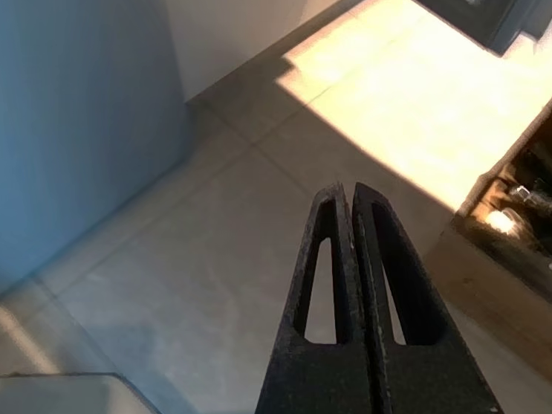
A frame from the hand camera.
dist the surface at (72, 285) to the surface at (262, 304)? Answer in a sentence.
It's about 45.4 cm.
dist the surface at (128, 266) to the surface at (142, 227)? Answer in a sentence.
It's about 10.8 cm.
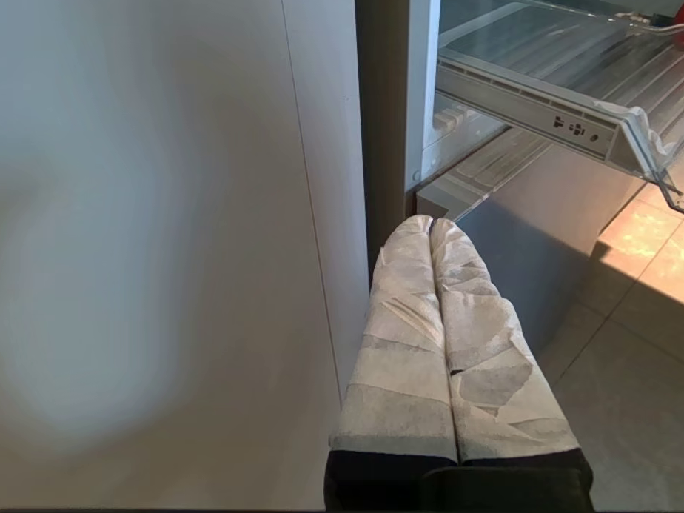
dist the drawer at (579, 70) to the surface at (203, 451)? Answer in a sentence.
It's about 65.5 cm.
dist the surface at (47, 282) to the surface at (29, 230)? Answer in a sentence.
It's about 4.1 cm.
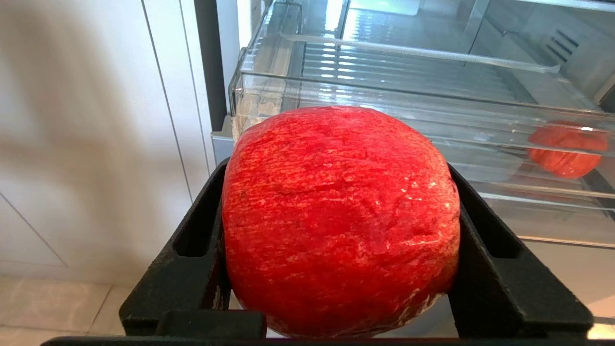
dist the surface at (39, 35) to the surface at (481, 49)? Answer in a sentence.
It's about 73.4 cm.
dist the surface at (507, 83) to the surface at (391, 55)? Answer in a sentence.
It's about 22.8 cm.
